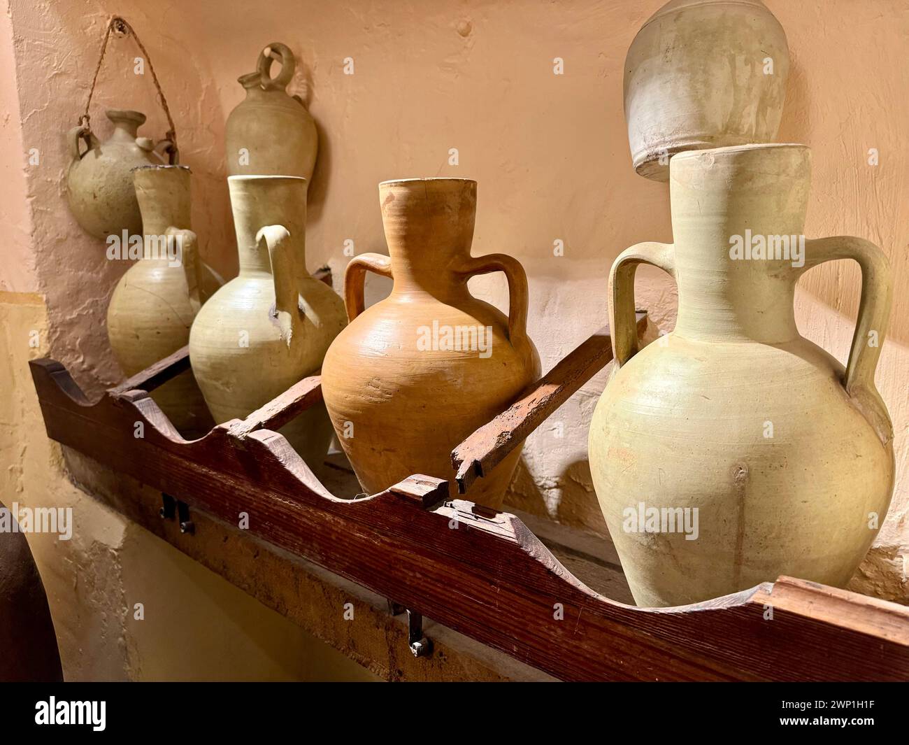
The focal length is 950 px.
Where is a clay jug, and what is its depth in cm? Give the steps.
Position in the image: (742, 396)
Opposite edges: (727, 592), (756, 145)
Apparent size = √((756 − 727)² + (592 − 145)²) = 448 px
Physical size ≈ 38.3 cm
Depth = focal length × physical size / apparent size = 950 × 38.3 / 448 = 81.2 cm
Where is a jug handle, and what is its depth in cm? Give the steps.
Position in the image: (863, 323)
Opposite edges: (849, 236), (884, 443)
Apparent size = √((884 − 849)² + (443 − 236)²) = 210 px
Physical size ≈ 18.0 cm
Depth = focal length × physical size / apparent size = 950 × 18.0 / 210 = 81.4 cm
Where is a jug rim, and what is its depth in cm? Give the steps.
Position in the image: (264, 178)
Opposite edges: (227, 178), (305, 178)
Apparent size = 305 − 227 = 78 px
Physical size ≈ 10.6 cm
Depth = focal length × physical size / apparent size = 950 × 10.6 / 78 = 129.1 cm
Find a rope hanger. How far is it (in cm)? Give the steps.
Position in the image: (126, 32)
Opposite edges: (108, 24), (171, 163)
Apparent size = √((171 − 108)² + (163 − 24)²) = 153 px
Physical size ≈ 26.3 cm
Depth = focal length × physical size / apparent size = 950 × 26.3 / 153 = 163.3 cm
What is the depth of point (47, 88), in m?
1.56
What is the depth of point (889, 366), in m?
0.98
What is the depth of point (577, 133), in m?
1.21
